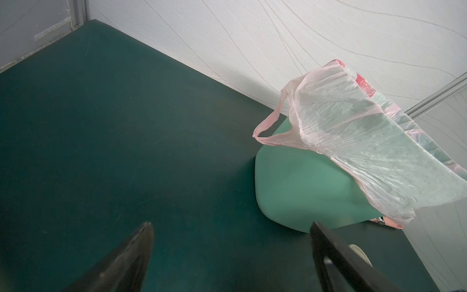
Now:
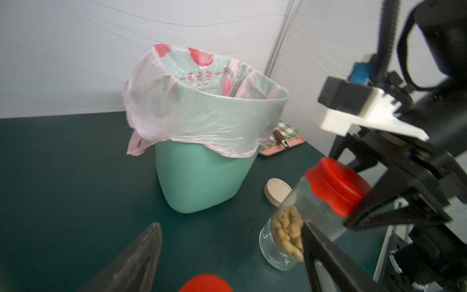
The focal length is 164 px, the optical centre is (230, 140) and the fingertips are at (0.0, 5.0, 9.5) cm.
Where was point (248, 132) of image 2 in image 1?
[410, 198]
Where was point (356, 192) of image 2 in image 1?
out of view
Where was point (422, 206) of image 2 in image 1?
out of view
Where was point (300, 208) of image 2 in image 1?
out of view
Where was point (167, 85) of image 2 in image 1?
[363, 109]
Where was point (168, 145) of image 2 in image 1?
[307, 156]
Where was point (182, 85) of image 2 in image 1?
[389, 119]
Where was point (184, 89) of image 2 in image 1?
[388, 124]
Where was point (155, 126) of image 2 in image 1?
[319, 136]
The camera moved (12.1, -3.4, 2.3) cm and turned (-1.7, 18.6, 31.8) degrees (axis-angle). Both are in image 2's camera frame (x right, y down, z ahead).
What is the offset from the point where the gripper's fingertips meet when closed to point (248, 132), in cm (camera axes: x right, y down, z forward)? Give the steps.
Match in image 1: (410, 198)
Lens distortion: small
Without the rotation = (410, 198) rotated by (1.7, -18.6, -31.8) degrees = (324, 113)
Disparity in x = 324 - 248 = 76 px
Pixels from centre = 324 - 230 = 94 px
Depth = (focal length * move right - pixels from centre * move ahead) / disparity = (164 * 12.1 - 94 * 2.3) / 76 = (1984.4 - 216.2) / 76 = 1768.2 / 76 = 23.3 cm
Right of the camera = (x - centre x) * depth / focal length = (248 - 230) * 23.3 / 164 = 2.6 cm
Down from the camera = (y - centre y) * depth / focal length = (132 - 140) * 23.3 / 164 = -1.1 cm
Offset = (right, down, depth) - fingertips = (2.6, -1.1, 23.3) - (0.0, 5.0, 9.5) = (2.6, -6.1, 13.8) cm
Is that point where the fingertips would close? no
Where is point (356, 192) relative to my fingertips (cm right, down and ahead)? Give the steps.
Match in image 1: out of view, so can't triangulate
Depth ≈ 17.2 cm
Right of the camera ≈ 13.3 cm
Down from the camera ≈ 5.1 cm
Offset = (right, down, depth) - fingertips = (13.3, 5.1, 17.2) - (0.0, 5.0, 9.5) = (13.3, 0.1, 7.7) cm
Is that point where the fingertips would close? no
